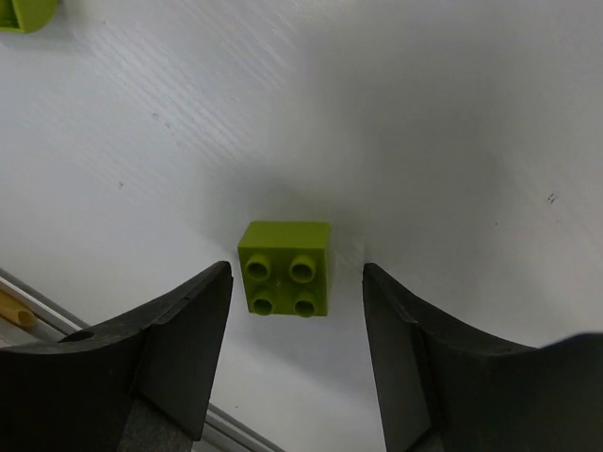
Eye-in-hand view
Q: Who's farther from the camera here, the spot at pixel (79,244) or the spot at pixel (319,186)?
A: the spot at pixel (79,244)
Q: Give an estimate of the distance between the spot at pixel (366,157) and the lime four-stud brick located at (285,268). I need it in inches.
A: 2 in
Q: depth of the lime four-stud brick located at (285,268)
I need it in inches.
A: 5 in
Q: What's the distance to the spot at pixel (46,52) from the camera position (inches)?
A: 5 in
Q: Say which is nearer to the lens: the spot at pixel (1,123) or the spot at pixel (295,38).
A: the spot at pixel (295,38)
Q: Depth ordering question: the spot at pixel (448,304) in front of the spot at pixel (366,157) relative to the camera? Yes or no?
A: no
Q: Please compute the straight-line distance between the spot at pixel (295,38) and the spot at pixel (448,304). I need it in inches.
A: 5 in
